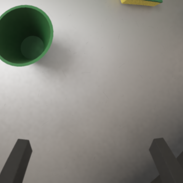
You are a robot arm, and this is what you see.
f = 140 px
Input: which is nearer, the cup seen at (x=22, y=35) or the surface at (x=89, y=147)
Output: The cup seen at (x=22, y=35).
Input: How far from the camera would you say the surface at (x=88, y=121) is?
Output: Around 26.9 centimeters.
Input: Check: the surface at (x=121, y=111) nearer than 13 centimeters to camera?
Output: No.
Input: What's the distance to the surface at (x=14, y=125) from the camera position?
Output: Around 22.7 centimeters.
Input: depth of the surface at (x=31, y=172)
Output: Around 25.2 centimeters.
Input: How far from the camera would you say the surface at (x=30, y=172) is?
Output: Around 25.2 centimeters.
